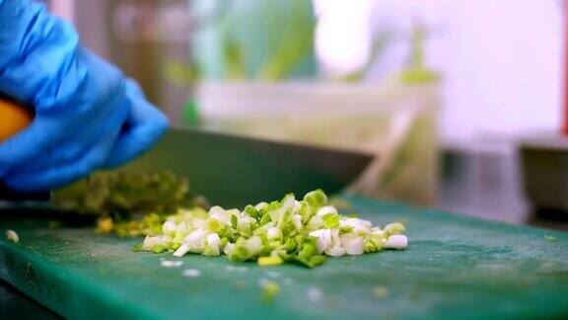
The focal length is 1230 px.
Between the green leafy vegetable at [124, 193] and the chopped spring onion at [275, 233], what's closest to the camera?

The closer one is the chopped spring onion.

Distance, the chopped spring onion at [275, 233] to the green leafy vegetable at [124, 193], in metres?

Around 0.214 metres, point to point.

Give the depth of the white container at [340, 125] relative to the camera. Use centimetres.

Roughly 121.9 centimetres from the viewpoint.

